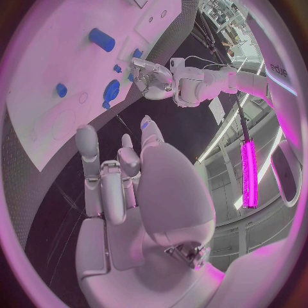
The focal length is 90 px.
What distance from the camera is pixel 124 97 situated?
0.364 m

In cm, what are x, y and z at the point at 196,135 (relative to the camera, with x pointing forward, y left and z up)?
(111.9, -64.3, 21.6)

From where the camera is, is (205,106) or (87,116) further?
(205,106)

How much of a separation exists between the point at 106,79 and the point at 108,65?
36 millimetres

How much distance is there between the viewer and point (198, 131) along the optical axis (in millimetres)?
1102

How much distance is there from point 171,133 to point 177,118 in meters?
0.183

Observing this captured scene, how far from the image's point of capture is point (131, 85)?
34.9 cm

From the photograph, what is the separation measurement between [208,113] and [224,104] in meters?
0.339

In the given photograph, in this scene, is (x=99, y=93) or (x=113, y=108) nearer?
(x=99, y=93)

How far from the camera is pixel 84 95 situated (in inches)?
5.36

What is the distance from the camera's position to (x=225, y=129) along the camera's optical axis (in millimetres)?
1943

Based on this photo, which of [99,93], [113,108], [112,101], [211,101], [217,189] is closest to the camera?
[99,93]

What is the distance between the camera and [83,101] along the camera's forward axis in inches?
5.72

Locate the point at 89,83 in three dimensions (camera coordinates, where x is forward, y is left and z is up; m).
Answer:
(0.128, 0.130, 0.117)

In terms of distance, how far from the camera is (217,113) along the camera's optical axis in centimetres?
98.9

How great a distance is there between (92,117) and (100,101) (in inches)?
1.99

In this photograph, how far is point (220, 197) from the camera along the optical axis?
2.196 metres
